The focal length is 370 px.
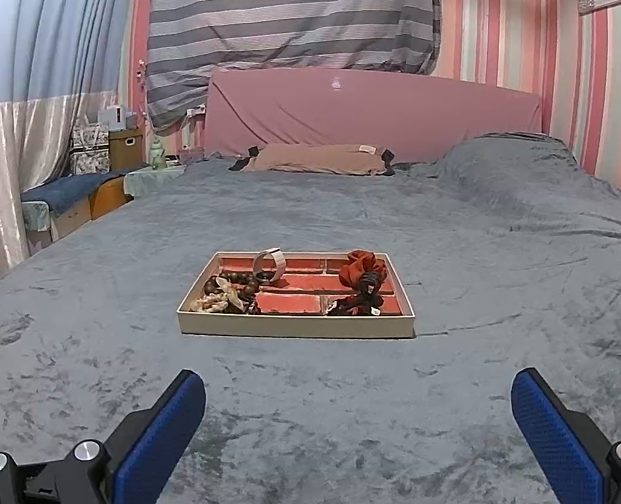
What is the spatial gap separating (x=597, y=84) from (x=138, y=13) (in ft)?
9.063

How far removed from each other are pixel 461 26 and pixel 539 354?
211.3cm

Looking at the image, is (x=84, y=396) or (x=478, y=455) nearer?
(x=478, y=455)

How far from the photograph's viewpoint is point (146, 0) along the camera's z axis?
1.920 metres

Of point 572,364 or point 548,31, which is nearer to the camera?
point 572,364

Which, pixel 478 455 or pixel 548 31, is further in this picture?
pixel 548 31

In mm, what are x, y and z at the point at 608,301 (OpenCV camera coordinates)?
(484, 77, 466)

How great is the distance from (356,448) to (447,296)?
0.375 m

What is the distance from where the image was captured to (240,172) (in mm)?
1658

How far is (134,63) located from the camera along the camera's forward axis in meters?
2.109

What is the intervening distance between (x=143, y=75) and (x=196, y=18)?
540 millimetres

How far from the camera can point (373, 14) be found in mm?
1788

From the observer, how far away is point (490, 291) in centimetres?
62.0

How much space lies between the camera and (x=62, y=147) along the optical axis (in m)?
1.827

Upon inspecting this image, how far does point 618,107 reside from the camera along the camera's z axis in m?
1.120

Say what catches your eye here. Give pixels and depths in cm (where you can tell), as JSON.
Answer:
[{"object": "beige jewelry tray", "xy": [295, 330], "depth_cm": 49.5}, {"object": "silver bangle", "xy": [269, 267]}, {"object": "red scrunchie", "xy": [362, 267], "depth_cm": 62.6}, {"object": "pale shell bracelet", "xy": [216, 303]}]

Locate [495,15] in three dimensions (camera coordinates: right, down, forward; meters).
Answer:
(1.068, -1.470, 1.732)

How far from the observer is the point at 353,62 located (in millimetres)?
1960
